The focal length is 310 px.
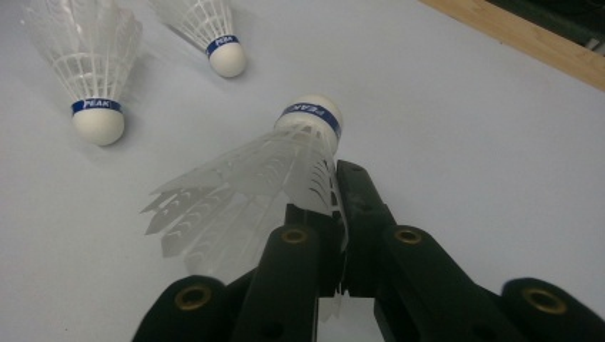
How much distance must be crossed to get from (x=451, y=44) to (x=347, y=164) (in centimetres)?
23.6

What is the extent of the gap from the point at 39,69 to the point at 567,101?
42.1 centimetres

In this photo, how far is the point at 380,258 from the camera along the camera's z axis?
0.240 ft

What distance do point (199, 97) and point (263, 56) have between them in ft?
0.212

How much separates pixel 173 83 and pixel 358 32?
0.167 metres

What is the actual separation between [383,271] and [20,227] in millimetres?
193

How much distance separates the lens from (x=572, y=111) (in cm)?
26.8

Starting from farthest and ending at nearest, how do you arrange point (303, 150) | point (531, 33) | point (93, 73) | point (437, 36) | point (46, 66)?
point (531, 33)
point (437, 36)
point (46, 66)
point (93, 73)
point (303, 150)

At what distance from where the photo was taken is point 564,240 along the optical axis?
0.679 ft

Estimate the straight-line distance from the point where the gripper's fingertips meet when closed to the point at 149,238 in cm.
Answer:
11.4

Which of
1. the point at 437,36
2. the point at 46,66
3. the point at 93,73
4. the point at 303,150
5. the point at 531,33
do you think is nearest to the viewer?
the point at 303,150

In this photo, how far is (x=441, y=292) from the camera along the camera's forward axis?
0.055 m

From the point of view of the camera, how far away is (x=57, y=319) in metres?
0.148

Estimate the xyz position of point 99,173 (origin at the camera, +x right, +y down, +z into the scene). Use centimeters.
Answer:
(-12.1, 0.1, 18.4)

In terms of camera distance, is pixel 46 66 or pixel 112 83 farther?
pixel 46 66

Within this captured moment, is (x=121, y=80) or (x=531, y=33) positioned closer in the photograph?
(x=121, y=80)

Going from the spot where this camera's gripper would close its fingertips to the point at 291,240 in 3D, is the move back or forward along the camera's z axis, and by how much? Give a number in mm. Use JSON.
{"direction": "back", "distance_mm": 39}

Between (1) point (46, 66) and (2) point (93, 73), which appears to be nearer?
(2) point (93, 73)

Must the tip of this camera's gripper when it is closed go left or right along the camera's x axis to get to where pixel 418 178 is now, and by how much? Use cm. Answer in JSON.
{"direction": "right", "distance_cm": 7.2}

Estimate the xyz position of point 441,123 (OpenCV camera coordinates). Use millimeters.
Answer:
(110, -38, 241)

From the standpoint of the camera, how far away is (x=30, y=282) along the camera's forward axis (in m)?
0.154

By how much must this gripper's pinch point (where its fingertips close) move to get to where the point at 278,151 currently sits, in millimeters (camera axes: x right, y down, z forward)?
(-18, -16, 9)

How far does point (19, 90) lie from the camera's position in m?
0.202

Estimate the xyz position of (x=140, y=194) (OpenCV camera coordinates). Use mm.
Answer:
(-95, 14, 182)

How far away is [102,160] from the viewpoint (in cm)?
18.8

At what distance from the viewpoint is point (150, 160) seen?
193 mm

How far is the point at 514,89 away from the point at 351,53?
14.8 cm
